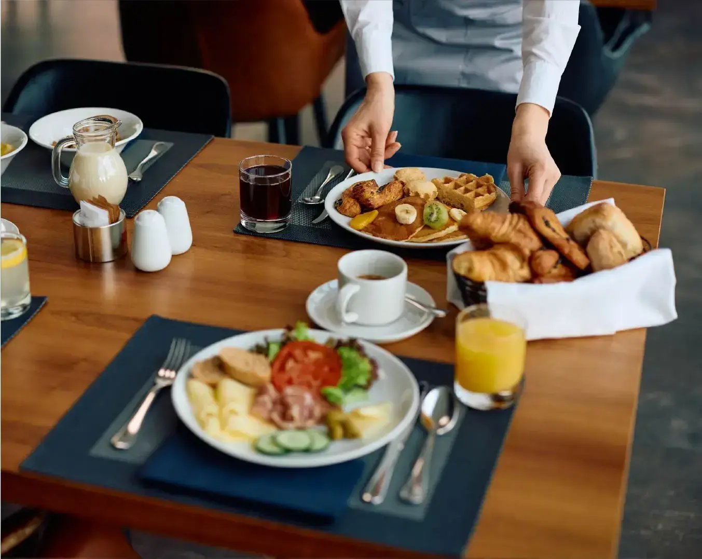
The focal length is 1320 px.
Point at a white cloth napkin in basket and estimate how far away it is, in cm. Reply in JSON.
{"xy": [588, 296], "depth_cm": 158.6}
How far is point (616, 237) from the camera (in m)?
1.642
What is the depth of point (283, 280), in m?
1.749
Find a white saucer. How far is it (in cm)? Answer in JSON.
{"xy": [369, 333], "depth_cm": 160.1}
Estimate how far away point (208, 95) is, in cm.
244.7
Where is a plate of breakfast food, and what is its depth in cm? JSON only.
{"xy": [296, 396], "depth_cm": 141.7}
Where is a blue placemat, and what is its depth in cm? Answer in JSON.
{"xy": [340, 238], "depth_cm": 186.7}
